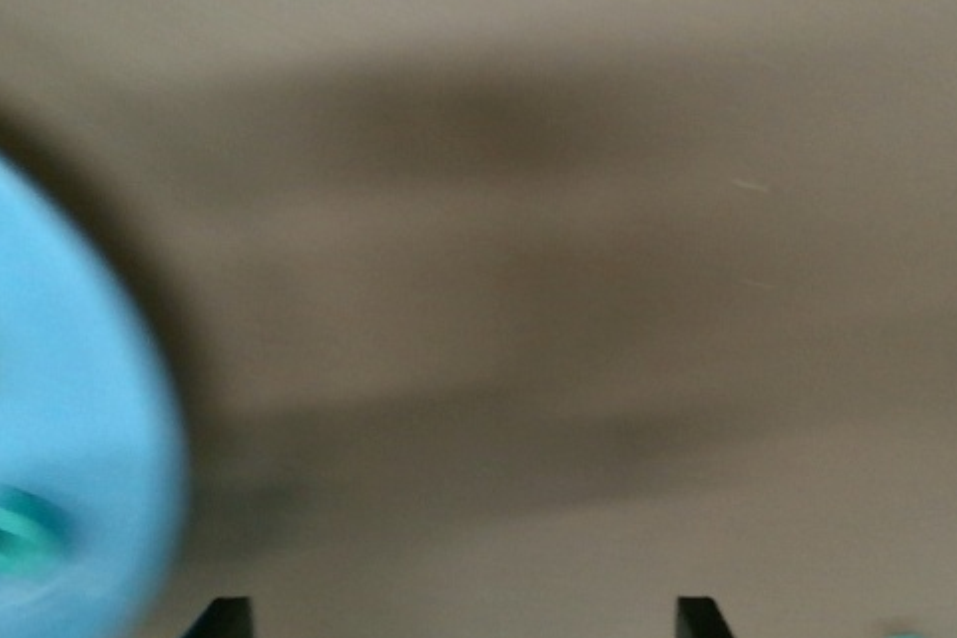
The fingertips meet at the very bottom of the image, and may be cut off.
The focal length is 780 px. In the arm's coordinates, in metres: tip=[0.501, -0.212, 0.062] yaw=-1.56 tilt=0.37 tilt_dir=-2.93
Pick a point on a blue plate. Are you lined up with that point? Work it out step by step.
Blue plate: at (26, 437)
Spot straight below the gripper: (460, 432)
Offset right in the image ~ -0.118 m
Offset up in the image ~ 0.012 m
Image right, in the arm's axes = (cos(yaw), sin(yaw)) = (cos(-1.56), sin(-1.56)) = (0.011, -1.000)
Image up, in the arm's axes = (-sin(yaw), cos(yaw)) = (1.000, 0.011)
Move = offset right * image right + offset up * image up = -0.118 * (0.011, -1.000) + 0.012 * (1.000, 0.011) = (0.011, 0.118) m
Goal = tip + move = (0.501, -0.212) + (0.011, 0.118) = (0.512, -0.094) m
Length of the move = sqrt(0.011**2 + 0.118**2) = 0.119 m
Lined up (within 0.02 m)? 0.119 >= 0.02, so no
